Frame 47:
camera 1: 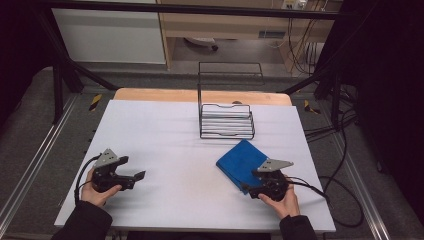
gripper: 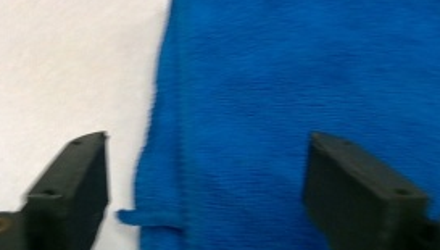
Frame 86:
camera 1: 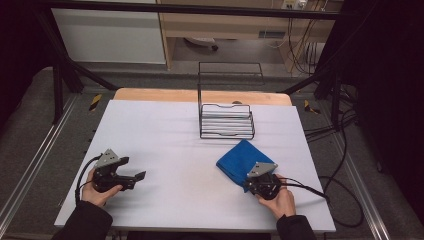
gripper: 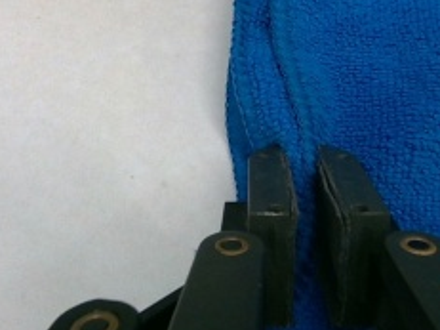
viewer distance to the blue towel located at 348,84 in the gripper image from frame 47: 0.154 m
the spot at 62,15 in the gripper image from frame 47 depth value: 0.195 m
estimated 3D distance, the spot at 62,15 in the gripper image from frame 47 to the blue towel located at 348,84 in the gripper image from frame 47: 0.158 m
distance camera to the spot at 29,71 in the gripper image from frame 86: 0.130 m
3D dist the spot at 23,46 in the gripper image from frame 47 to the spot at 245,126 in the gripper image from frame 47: 0.133 m
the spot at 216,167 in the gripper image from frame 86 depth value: 0.119 m
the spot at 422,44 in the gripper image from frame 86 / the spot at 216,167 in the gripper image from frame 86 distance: 0.069 m
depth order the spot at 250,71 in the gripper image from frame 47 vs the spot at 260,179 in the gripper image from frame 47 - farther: the spot at 250,71 in the gripper image from frame 47
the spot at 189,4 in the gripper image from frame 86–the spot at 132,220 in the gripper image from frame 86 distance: 0.073 m
